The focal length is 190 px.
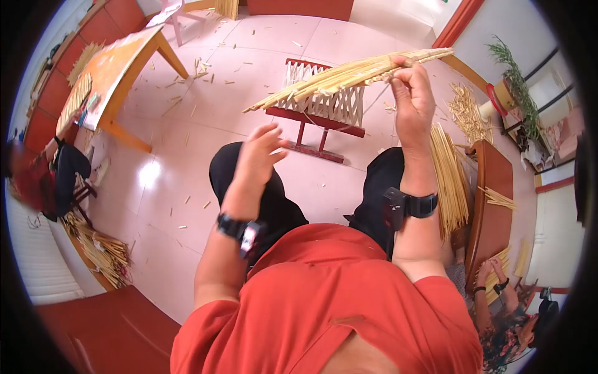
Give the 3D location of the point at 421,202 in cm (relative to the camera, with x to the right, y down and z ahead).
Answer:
(19.0, 3.7, 25.0)

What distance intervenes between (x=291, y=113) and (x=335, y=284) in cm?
49.4

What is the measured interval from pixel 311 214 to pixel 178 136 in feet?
2.607

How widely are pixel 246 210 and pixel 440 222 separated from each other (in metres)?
0.949

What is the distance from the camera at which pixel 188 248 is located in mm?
751

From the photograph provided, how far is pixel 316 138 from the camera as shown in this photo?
2.865 ft

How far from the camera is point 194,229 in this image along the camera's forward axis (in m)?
0.774

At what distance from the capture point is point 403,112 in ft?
0.684

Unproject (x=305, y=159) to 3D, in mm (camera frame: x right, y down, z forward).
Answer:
(33, -83, 834)

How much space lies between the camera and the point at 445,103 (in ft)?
3.097

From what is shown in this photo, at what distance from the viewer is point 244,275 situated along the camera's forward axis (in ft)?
0.979

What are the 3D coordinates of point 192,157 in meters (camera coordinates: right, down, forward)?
(-0.526, -0.105, 0.843)

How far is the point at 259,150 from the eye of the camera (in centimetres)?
32.9

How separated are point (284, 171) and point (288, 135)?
18.7cm

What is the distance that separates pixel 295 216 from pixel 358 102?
0.422m

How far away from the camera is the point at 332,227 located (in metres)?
0.443

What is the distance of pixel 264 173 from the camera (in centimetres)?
34.7

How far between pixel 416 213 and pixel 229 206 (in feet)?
1.030
